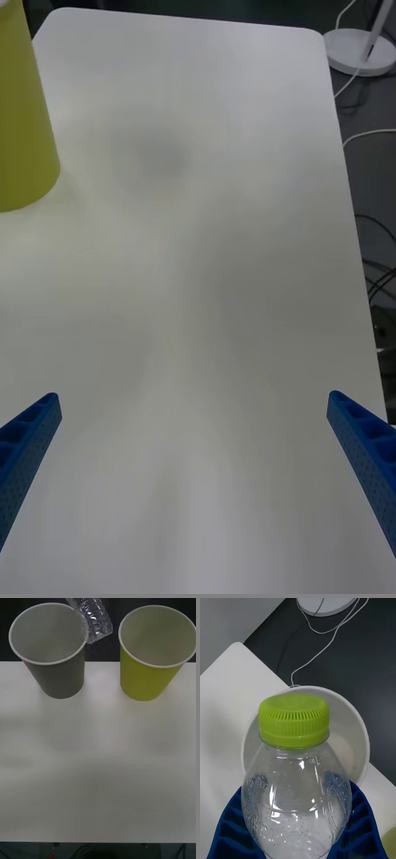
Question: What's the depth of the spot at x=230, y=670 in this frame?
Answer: 0.70 metres

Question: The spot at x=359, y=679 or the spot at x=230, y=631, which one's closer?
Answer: the spot at x=359, y=679

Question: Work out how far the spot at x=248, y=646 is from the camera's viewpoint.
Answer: 1.75 metres

